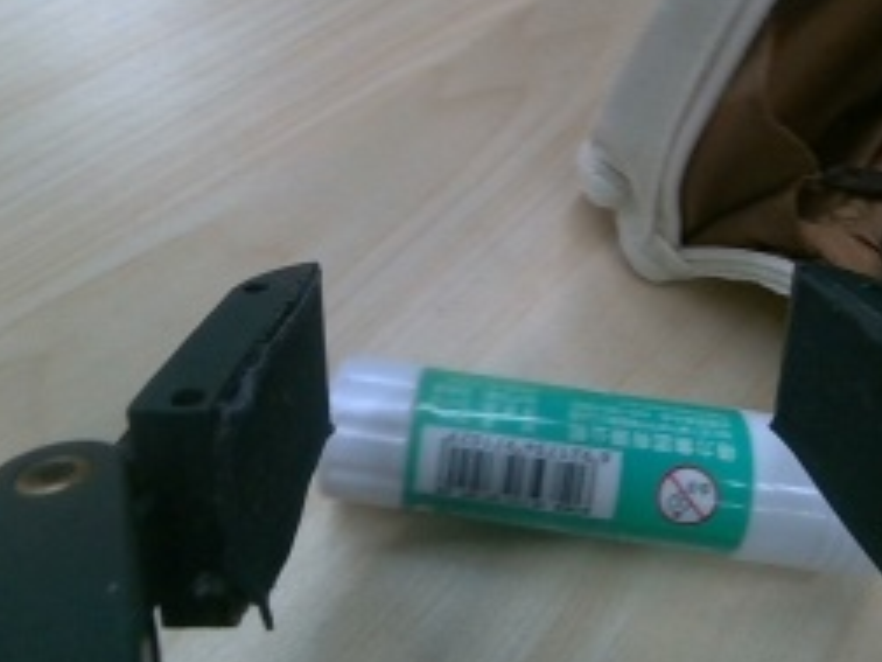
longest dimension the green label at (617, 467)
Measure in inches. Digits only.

2.3

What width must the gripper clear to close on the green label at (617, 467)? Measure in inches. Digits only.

1.0

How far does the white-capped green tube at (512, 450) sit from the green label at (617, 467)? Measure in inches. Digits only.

0.7

